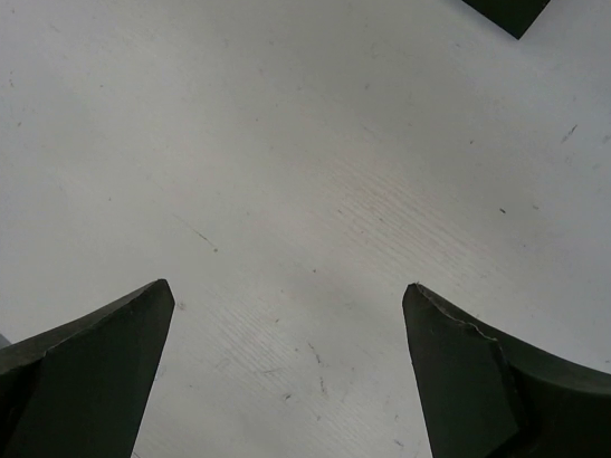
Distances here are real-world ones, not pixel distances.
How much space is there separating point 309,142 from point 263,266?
9.4cm

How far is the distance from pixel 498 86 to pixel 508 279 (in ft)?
0.44

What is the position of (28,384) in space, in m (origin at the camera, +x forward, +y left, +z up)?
(0.072, 0.047, -0.026)

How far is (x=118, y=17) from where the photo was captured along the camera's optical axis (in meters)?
0.33

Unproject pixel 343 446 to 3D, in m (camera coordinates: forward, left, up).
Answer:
(0.296, -0.026, -0.150)

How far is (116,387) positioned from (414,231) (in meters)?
0.23

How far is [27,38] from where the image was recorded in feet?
1.12

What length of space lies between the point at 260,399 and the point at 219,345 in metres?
0.05

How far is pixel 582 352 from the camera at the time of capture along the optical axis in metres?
0.29

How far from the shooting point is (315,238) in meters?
0.31

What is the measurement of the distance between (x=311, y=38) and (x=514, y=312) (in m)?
0.24

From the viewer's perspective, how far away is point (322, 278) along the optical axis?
1.005 feet

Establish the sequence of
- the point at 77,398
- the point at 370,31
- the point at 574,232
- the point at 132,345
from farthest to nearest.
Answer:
the point at 370,31 > the point at 574,232 > the point at 132,345 > the point at 77,398

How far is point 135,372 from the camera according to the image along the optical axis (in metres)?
0.12

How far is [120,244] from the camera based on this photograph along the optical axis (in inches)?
12.72

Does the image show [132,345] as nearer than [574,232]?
Yes

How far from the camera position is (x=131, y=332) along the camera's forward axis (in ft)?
0.38

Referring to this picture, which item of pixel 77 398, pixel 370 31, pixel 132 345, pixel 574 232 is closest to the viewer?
pixel 77 398

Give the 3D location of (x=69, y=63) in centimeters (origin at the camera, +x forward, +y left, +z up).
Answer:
(33.6, 18.1, 12.7)

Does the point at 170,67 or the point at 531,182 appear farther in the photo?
the point at 170,67

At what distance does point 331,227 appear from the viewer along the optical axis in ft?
1.01

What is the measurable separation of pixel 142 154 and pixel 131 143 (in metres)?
0.01
